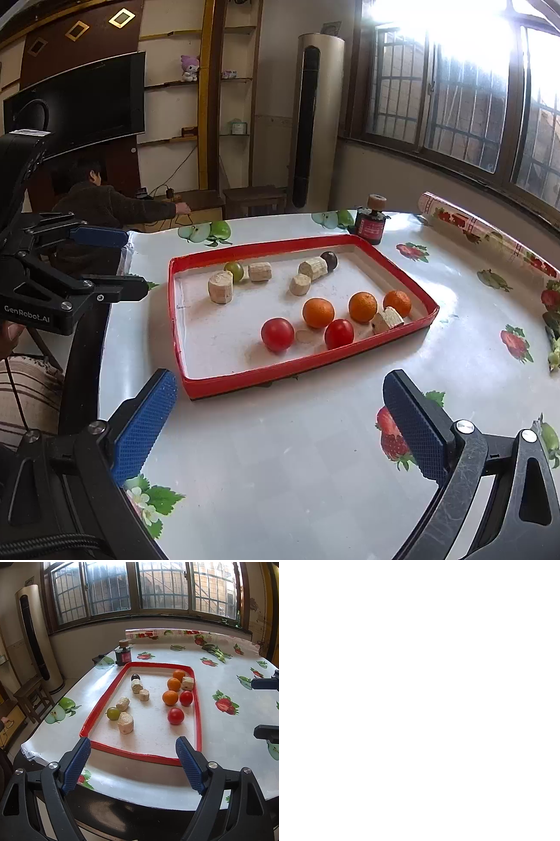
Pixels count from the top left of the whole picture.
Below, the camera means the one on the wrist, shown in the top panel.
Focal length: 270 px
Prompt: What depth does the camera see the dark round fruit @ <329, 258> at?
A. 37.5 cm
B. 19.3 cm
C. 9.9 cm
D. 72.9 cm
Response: A. 37.5 cm

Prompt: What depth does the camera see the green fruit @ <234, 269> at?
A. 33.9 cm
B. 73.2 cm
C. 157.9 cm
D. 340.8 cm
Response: A. 33.9 cm

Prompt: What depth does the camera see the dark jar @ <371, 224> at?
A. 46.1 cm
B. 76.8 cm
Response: A. 46.1 cm

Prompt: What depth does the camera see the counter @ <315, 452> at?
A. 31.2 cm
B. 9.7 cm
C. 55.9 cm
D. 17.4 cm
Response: D. 17.4 cm

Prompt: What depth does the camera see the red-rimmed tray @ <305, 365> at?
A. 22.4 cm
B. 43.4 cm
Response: A. 22.4 cm

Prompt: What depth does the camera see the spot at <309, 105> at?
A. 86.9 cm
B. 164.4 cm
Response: B. 164.4 cm

